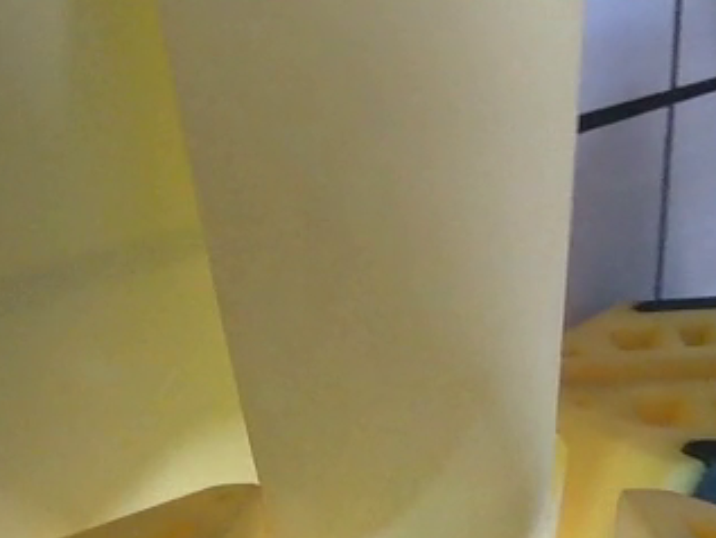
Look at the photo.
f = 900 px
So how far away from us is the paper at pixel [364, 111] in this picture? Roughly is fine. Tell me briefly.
The z-distance from the camera to the paper at pixel [364, 111] is 8 cm.

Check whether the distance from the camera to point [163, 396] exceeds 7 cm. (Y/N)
Y

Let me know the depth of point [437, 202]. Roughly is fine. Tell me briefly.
Seen from the camera, point [437, 202] lies at a depth of 9 cm.

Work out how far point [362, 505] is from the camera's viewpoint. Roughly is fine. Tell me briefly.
The depth of point [362, 505] is 10 cm.

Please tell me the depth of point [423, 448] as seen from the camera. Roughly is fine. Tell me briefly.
Measured from the camera, point [423, 448] is 10 cm away.

